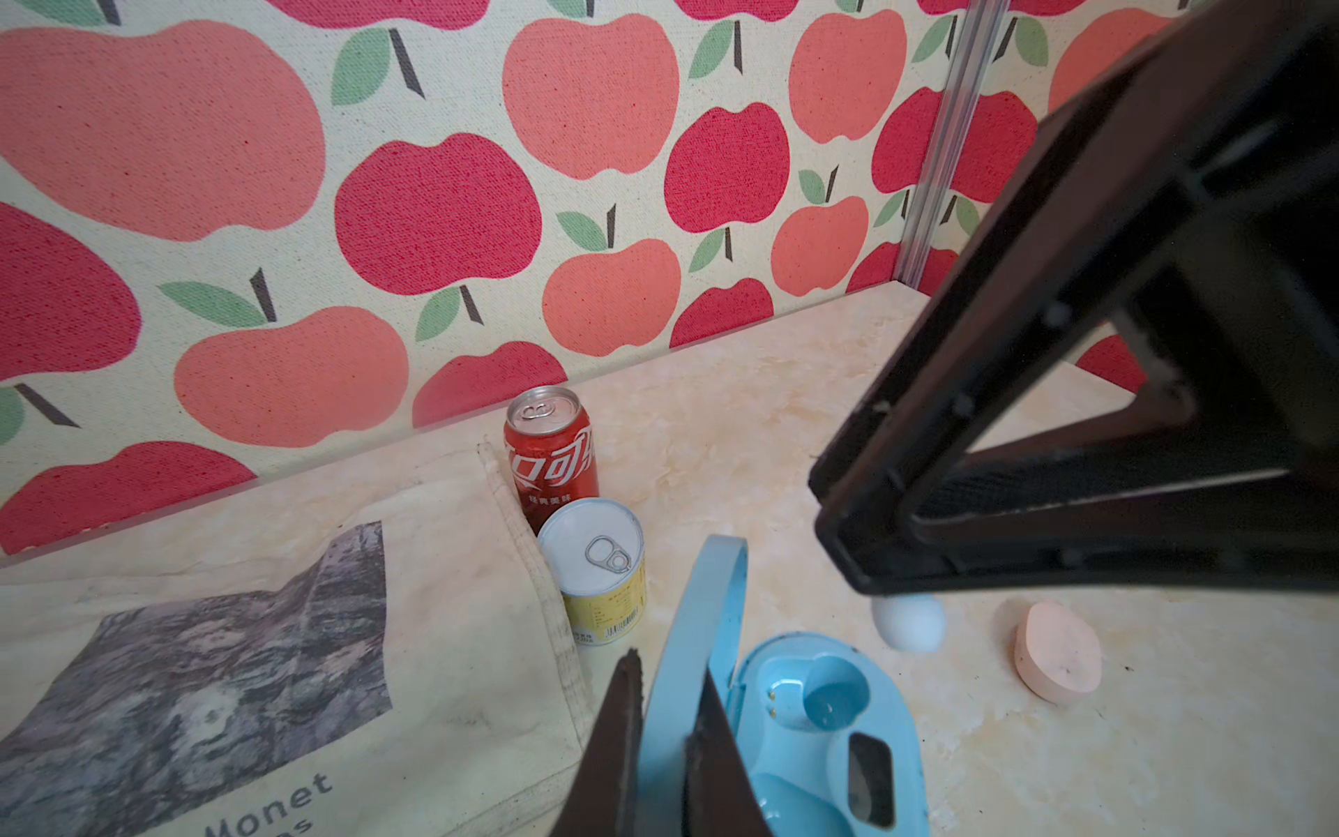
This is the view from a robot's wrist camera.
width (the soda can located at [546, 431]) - 5.9 cm
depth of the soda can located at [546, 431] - 32.9 cm
